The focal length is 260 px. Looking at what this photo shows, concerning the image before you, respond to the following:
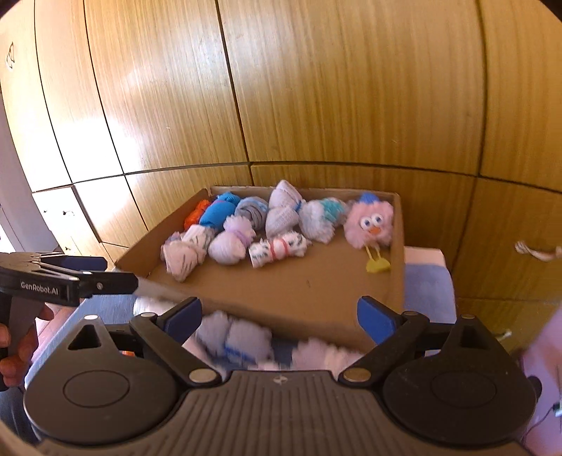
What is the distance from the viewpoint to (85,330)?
65mm

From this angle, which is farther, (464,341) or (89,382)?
(464,341)

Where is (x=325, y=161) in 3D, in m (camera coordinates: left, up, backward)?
(-0.064, 0.112, -0.352)

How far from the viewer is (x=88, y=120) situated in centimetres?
45.6

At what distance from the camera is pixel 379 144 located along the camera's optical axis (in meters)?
0.302

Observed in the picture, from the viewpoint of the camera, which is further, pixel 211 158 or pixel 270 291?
pixel 211 158

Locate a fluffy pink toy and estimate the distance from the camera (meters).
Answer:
(368, 224), 0.294 meters

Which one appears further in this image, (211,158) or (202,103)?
(211,158)

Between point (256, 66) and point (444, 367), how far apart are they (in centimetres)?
36.3

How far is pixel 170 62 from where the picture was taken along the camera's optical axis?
1.043 ft

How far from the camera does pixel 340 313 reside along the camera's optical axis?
24.6 cm

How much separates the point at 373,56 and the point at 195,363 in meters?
0.328

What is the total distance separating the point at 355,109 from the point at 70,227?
1099 millimetres

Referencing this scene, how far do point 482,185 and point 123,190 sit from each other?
716 mm

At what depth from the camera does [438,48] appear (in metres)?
0.194

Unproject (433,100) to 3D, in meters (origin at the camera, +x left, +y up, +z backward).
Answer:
(-0.182, 0.168, -0.238)

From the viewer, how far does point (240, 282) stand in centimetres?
30.0

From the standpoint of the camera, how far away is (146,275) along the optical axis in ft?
1.070
